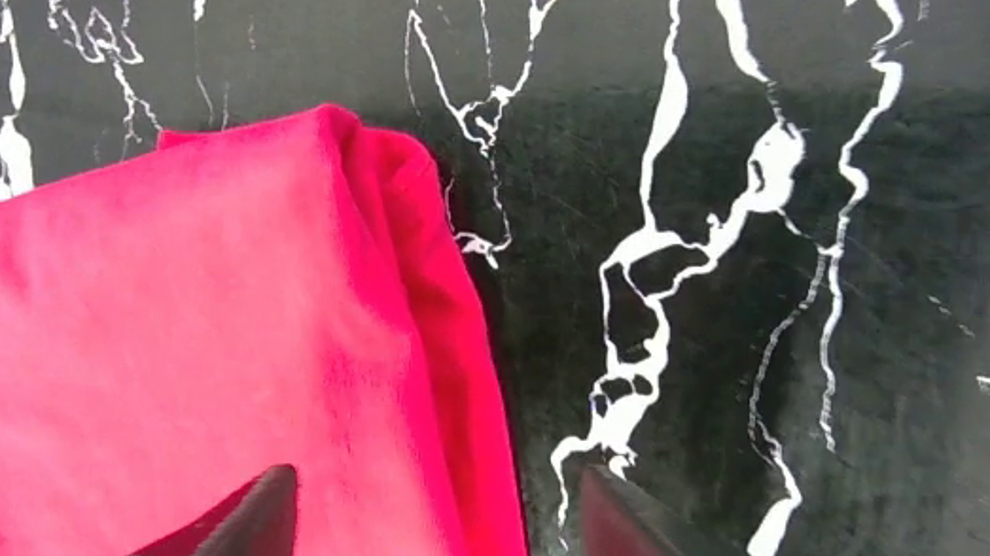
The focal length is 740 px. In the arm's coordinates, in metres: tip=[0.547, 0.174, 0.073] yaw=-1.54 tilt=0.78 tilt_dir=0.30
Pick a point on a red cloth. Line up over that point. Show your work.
Red cloth: pixel (78, 360)
Where the gripper would land: (480, 445)
Error right in the image: about -0.104 m
Error up in the image: about 0.022 m
Image right, in the arm's axes = (cos(yaw), sin(yaw)) = (cos(-1.54), sin(-1.54)) = (0.031, -1.000)
Image up, in the arm's axes = (-sin(yaw), cos(yaw)) = (1.000, 0.031)
Move = error right * image right + error up * image up = -0.104 * (0.031, -1.000) + 0.022 * (1.000, 0.031) = (0.019, 0.105) m
New position = tip + move = (0.547, 0.174) + (0.019, 0.105) = (0.566, 0.279) m
Length of the move = sqrt(0.019^2 + 0.105^2) = 0.107 m
Lined up before moving (within 0.02 m)? 0.107 >= 0.02, so no
